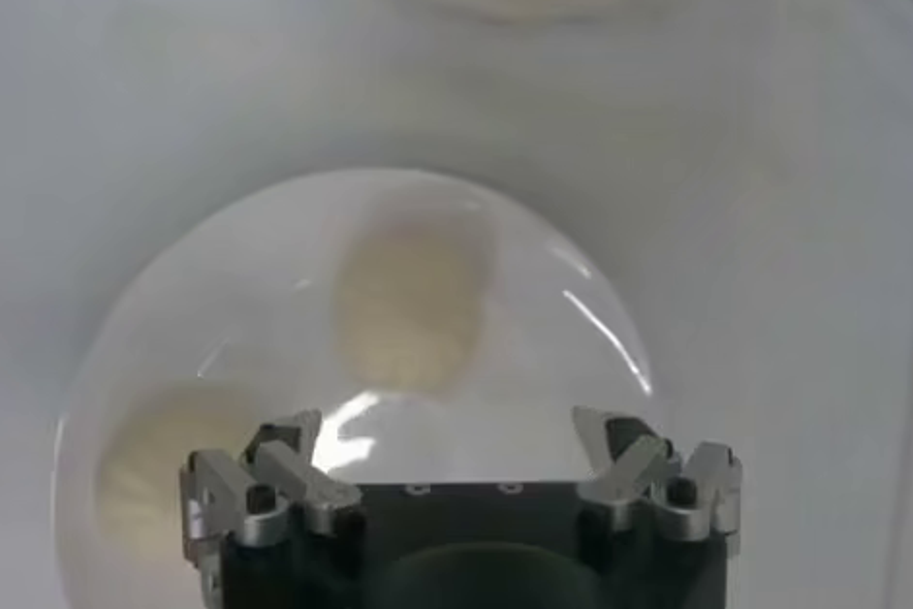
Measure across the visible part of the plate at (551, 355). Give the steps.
Real span: about 27.8 cm
Edge pixels: (63, 461), (598, 271)
Span in the image = sqrt((598 - 63)^2 + (461 - 271)^2) = 568 px
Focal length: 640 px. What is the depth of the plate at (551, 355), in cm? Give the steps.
Depth = focal length * real span / span in the image = 640 * 27.8 / 568 = 31.3 cm
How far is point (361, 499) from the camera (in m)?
0.157
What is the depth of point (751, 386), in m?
0.376
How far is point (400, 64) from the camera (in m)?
0.338
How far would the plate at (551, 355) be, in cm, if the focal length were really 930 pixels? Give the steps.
Depth = focal length * real span / span in the image = 930 * 27.8 / 568 = 45.5 cm
